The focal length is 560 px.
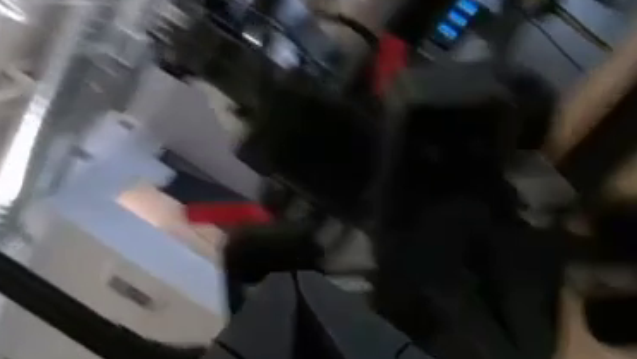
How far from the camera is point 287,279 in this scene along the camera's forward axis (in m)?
0.101

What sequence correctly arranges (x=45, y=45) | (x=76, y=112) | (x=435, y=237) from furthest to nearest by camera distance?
(x=76, y=112)
(x=45, y=45)
(x=435, y=237)

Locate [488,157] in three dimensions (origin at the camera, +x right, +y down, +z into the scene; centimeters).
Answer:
(6.6, -0.8, 22.9)

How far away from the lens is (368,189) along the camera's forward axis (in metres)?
0.296

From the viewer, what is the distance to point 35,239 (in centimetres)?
342.8

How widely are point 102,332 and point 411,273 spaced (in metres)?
0.496

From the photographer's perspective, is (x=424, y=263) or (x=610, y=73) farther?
(x=610, y=73)

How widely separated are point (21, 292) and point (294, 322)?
577 millimetres

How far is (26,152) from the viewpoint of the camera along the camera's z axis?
305.7cm

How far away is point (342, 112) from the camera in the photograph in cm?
29.1

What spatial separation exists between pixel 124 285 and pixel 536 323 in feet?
11.913

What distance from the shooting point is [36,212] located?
3461 mm

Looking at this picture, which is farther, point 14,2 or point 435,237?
point 14,2

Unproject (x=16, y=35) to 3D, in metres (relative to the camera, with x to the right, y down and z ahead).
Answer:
(-1.529, -0.734, 2.658)

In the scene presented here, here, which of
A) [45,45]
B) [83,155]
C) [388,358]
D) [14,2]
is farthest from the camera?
[83,155]

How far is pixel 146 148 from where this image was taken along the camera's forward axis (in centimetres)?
380.7

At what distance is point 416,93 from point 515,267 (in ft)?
0.236

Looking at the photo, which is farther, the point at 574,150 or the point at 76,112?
the point at 76,112

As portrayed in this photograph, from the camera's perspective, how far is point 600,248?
227mm

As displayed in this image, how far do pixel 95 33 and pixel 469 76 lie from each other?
3.329 m

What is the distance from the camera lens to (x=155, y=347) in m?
0.615

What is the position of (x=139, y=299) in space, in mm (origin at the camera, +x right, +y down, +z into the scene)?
(-1161, 781, 3469)
